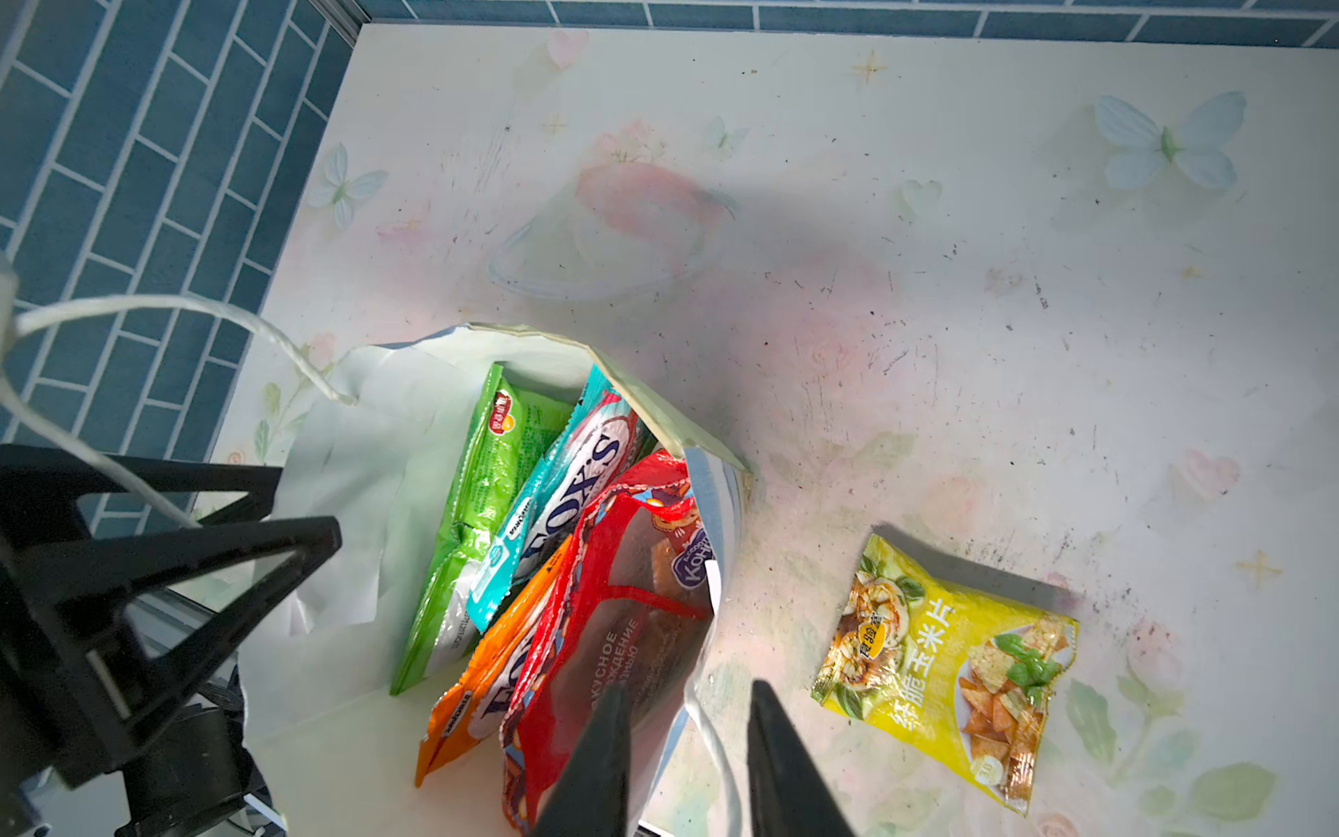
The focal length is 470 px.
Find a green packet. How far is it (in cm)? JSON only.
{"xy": [518, 423], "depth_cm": 24.8}
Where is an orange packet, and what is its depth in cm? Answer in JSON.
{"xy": [471, 707], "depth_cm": 22.8}
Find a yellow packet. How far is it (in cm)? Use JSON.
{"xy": [946, 660], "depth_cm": 33.3}
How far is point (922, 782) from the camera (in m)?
0.352
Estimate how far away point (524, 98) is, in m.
0.556
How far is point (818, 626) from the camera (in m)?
0.385
